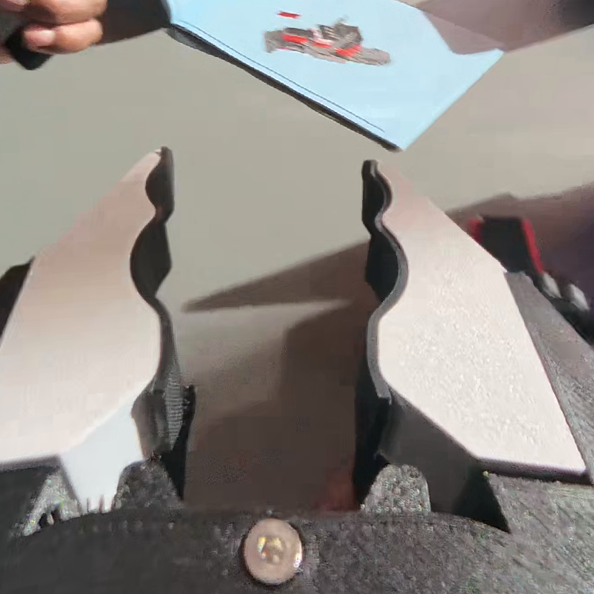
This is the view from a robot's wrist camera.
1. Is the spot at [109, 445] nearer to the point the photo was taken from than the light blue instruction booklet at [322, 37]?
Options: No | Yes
Yes
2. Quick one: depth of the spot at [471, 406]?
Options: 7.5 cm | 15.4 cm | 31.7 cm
7.5 cm
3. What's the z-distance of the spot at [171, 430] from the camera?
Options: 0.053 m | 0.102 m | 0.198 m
0.198 m
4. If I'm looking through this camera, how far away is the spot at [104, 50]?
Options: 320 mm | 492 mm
320 mm
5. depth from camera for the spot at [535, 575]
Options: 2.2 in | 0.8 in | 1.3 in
2.2 in
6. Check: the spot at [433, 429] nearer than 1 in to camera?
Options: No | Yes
No
